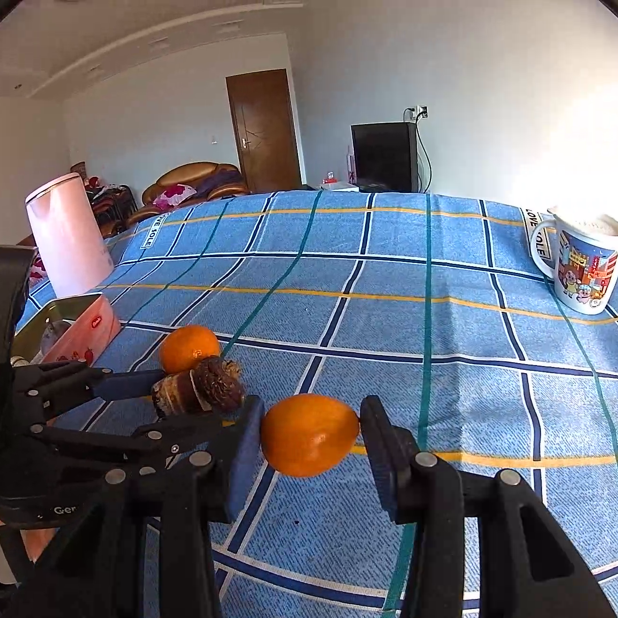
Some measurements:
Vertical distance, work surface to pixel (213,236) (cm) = 2.1
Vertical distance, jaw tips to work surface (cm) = 4.1
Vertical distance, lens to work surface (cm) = 14.8
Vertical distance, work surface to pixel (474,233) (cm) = 2.8
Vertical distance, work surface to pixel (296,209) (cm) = 4.3
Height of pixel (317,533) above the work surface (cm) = 0.0
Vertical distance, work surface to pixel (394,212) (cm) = 4.0
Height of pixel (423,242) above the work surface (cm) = 1.6
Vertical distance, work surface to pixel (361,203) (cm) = 4.7
